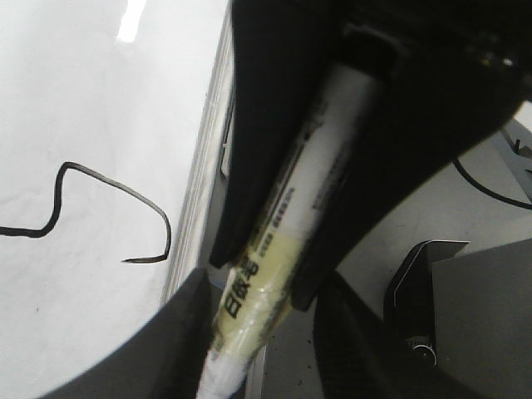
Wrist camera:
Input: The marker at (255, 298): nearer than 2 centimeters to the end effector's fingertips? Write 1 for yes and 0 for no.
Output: 1
